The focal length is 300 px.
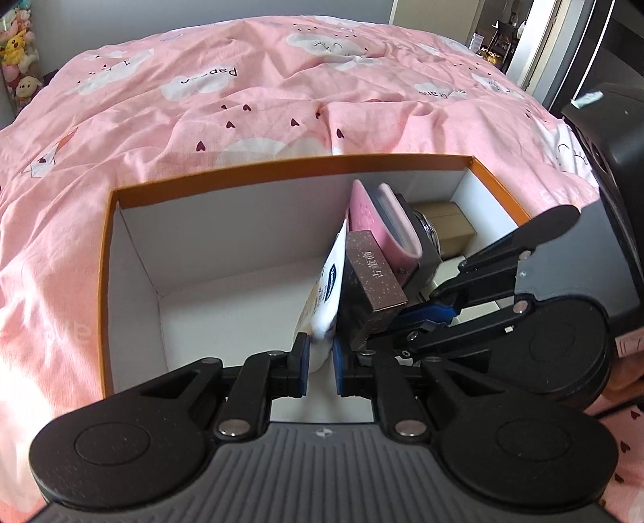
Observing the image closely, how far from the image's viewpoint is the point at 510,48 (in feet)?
8.706

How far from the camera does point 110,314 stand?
0.370 feet

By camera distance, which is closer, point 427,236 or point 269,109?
point 427,236

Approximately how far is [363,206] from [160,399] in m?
0.171

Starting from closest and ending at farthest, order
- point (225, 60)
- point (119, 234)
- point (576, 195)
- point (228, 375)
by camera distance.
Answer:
point (228, 375) < point (119, 234) < point (576, 195) < point (225, 60)

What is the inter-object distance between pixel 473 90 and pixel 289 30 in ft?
1.637

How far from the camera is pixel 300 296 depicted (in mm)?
258

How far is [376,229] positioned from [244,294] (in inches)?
5.00

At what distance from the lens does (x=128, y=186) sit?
0.480 feet

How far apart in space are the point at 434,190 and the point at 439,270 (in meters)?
0.076

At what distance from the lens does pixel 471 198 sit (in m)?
0.264

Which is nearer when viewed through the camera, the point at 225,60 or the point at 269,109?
the point at 269,109

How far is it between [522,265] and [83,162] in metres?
0.426

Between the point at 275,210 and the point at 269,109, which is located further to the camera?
the point at 269,109

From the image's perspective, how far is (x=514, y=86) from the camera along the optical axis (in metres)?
0.767

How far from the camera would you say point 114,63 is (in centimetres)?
54.6

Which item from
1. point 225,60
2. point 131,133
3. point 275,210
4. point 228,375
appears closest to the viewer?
point 228,375

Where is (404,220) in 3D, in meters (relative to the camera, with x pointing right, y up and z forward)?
(0.053, 0.031, 0.190)

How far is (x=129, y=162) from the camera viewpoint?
265 millimetres

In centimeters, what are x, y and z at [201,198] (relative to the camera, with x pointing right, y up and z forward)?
(-7.8, 4.4, 17.7)

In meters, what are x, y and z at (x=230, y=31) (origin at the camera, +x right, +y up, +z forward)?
(-0.212, 0.543, 0.503)

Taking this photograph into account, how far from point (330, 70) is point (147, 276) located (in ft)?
1.753

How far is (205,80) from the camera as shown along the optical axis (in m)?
0.436
